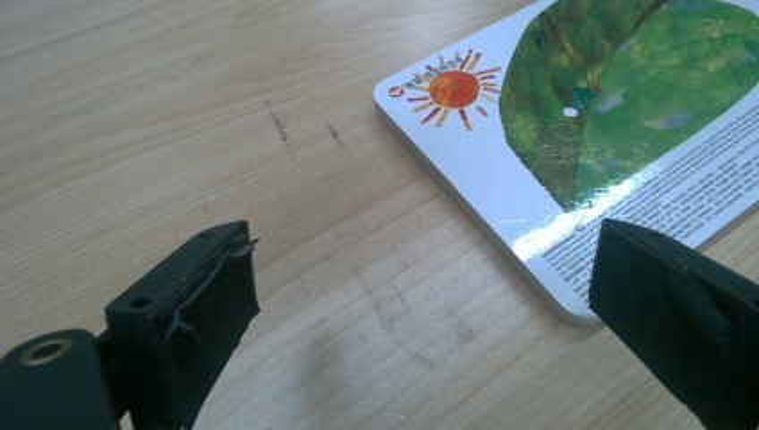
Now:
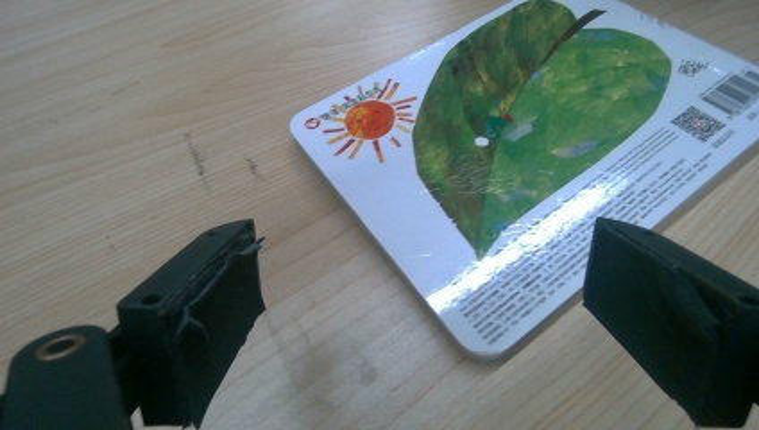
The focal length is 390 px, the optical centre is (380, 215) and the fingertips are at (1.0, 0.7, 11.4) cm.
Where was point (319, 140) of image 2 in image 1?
[404, 108]
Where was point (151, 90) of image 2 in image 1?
[228, 59]
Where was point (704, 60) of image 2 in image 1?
out of view
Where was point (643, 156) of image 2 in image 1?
[745, 129]
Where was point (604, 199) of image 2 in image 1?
[703, 171]
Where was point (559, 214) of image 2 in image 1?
[656, 184]
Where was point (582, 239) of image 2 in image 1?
[682, 210]
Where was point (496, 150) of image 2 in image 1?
[586, 121]
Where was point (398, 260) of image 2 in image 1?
[492, 225]
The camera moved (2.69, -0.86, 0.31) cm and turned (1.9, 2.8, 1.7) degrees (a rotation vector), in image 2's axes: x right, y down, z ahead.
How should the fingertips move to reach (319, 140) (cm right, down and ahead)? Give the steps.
In image 1: (404, 108)
Lens distortion: small
Without the rotation = (404, 108) rotated by (-1.9, -2.8, -1.7) degrees = (382, 122)
Parallax in x = 382 - 319 = 63 px
Pixels from centre = 382 - 380 = 2 px
Depth = (focal length × move right - pixels from centre × move ahead) / parallax = (390 × 2.69 - 2 × 0.31) / 63 = (1049.1 - 0.62) / 63 = 1048.48 / 63 = 16.6 cm
Right of the camera = (x - centre x) × depth / focal length = (319 - 380) × 16.6 / 390 = -2.6 cm
Down from the camera = (y - centre y) × depth / focal length = (140 - 215) × 16.6 / 390 = -3.2 cm
Offset = (right, down, depth) - fingertips = (-2.6, -3.2, 16.6) - (1.0, 0.7, 11.4) = (-3.6, -3.9, 5.2) cm
Would closing now pinch that exact spot? no
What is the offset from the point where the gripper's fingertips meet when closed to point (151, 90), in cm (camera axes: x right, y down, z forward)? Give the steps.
In image 1: (228, 59)
Lens distortion: small
Without the rotation = (228, 59) rotated by (-1.9, -2.8, -1.7) degrees = (203, 76)
Parallax in x = 203 - 151 = 52 px
Pixels from centre = 203 - 380 = -177 px
Depth = (focal length × move right - pixels from centre × move ahead) / parallax = (390 × 2.69 - (-177) × 0.31) / 52 = (1049.1 - (-54.87)) / 52 = 1103.97 / 52 = 21.2 cm
Right of the camera ≈ -12.6 cm
Down from the camera ≈ -6.8 cm
Offset = (right, down, depth) - fingertips = (-12.6, -6.8, 21.2) - (1.0, 0.7, 11.4) = (-13.6, -7.5, 9.8) cm
Would closing now pinch that exact spot? no
